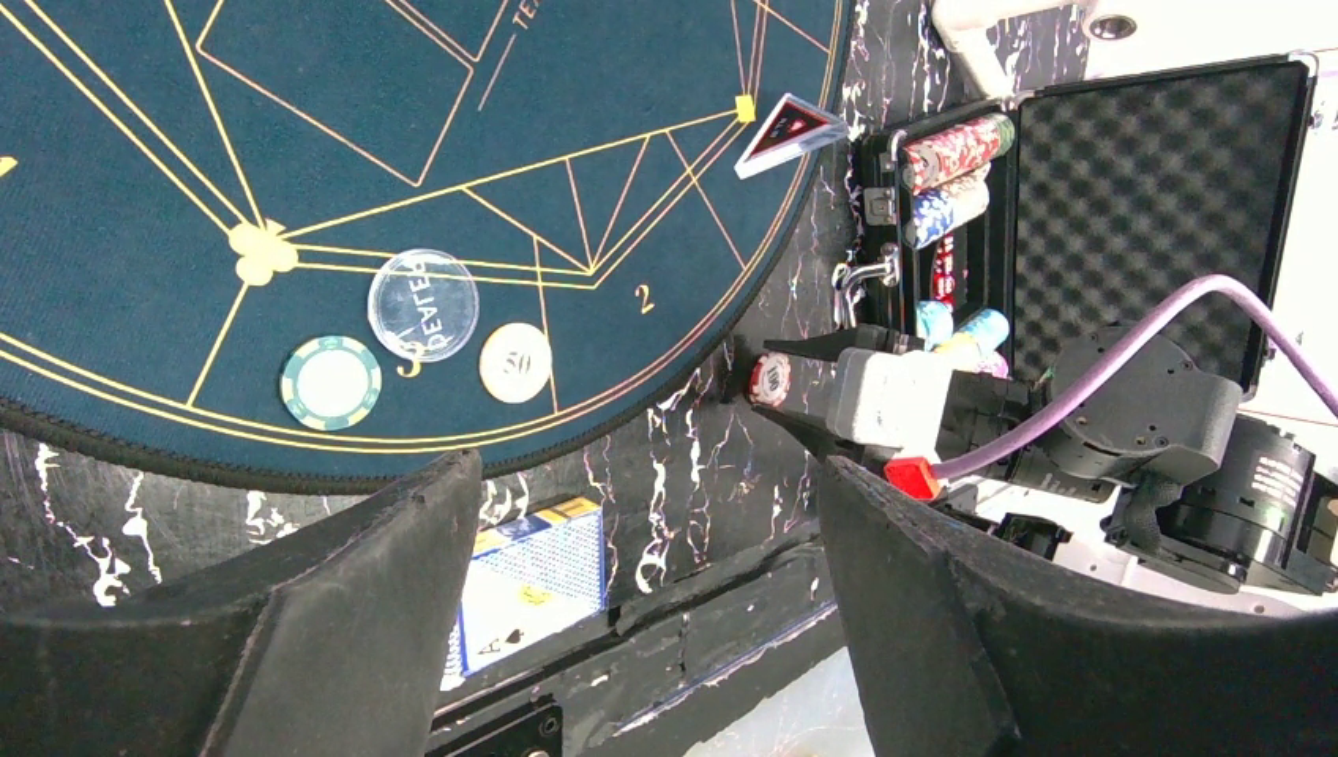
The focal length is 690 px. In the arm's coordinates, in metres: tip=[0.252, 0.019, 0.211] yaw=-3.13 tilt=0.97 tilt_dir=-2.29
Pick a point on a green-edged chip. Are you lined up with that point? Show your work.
Green-edged chip: pixel (332, 371)
Where the gripper would land if it went straight down: (332, 355)
Gap right in the picture ≈ 0.000 m
Gap up in the picture ≈ -0.006 m
Picture right, in the arm's axes = (cos(yaw), sin(yaw)) = (cos(-3.13), sin(-3.13)) = (-1.000, -0.012)
Picture up, in the arm's axes = (-sin(yaw), cos(yaw)) = (0.012, -1.000)
Move = gap right × picture right + gap up × picture up = 0.000 × (-1.000, -0.012) + (-0.006) × (0.012, -1.000) = (0.000, 0.006) m
Goal = tip + move = (0.252, 0.019) + (0.000, 0.006) = (0.252, 0.025) m
Distance to move = √(0.000² + 0.006²) = 0.006 m
Lined up (within 0.02 m)? 0.006 < 0.02, so yes
